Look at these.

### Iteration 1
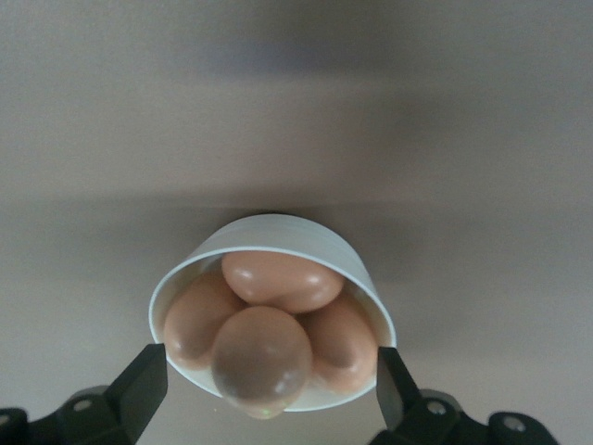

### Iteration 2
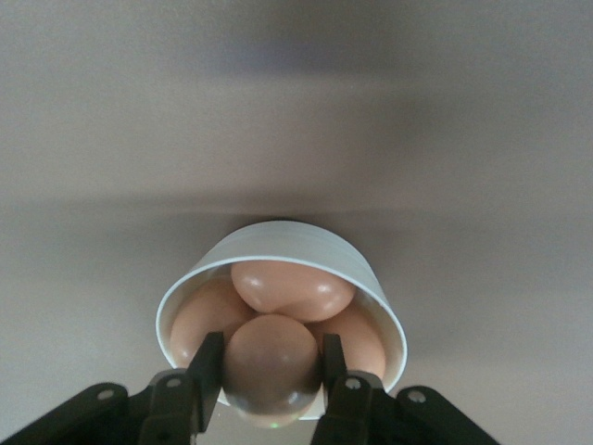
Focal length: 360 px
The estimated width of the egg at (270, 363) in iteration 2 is 3.7 cm.
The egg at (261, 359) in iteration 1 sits 14.1 cm from the camera.
